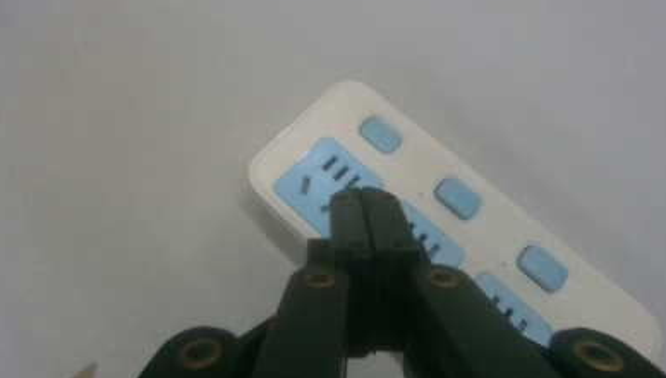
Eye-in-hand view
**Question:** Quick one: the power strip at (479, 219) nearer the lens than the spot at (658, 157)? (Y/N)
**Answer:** Y

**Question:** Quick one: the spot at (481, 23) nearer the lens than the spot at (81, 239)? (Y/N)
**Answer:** N

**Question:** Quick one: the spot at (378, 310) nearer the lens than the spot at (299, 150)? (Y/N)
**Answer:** Y

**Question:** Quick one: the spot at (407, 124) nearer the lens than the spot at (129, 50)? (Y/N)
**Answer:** Y

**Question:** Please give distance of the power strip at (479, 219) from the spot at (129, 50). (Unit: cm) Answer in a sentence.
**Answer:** A string stretched from the power strip at (479, 219) to the spot at (129, 50) would measure 20.2 centimeters.

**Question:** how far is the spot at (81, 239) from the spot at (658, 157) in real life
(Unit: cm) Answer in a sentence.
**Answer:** The distance from the spot at (658, 157) to the spot at (81, 239) is 29.5 centimeters.

